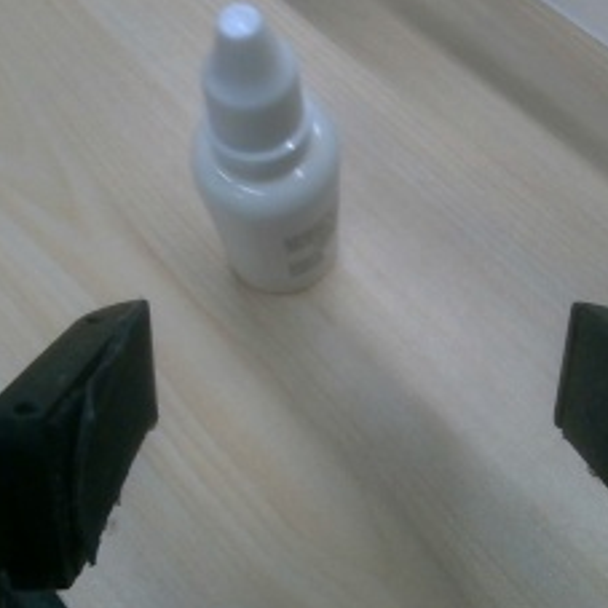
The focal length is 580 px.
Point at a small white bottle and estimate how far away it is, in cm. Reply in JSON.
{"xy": [266, 154], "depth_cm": 10.2}
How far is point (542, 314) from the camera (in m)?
0.154
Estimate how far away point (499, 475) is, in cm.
14.2
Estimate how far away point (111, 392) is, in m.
0.080
